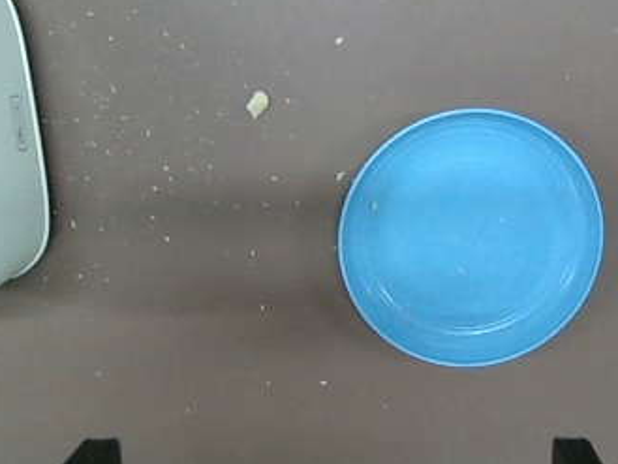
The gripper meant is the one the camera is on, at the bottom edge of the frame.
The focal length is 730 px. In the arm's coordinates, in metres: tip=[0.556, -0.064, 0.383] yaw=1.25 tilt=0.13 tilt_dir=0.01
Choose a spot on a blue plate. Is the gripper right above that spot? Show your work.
Blue plate: pixel (474, 226)
Going straight down, the gripper lands at: (349, 152)
Gap right in the picture: about 0.094 m
Gap up in the picture: about -0.060 m
Picture right, in the arm's axes = (cos(yaw), sin(yaw)) = (cos(1.25), sin(1.25)) = (0.315, 0.949)
Picture up, in the arm's axes = (-sin(yaw), cos(yaw)) = (-0.949, 0.315)
Move = gap right * picture right + gap up * picture up = 0.094 * (0.315, 0.949) + (-0.060) * (-0.949, 0.315) = (0.087, 0.070) m
New position = tip + move = (0.556, -0.064) + (0.087, 0.070) = (0.643, 0.006) m
Length of the move = sqrt(0.087^2 + 0.070^2) = 0.112 m
Lined up (within 0.02 m)? 0.112 >= 0.02, so no
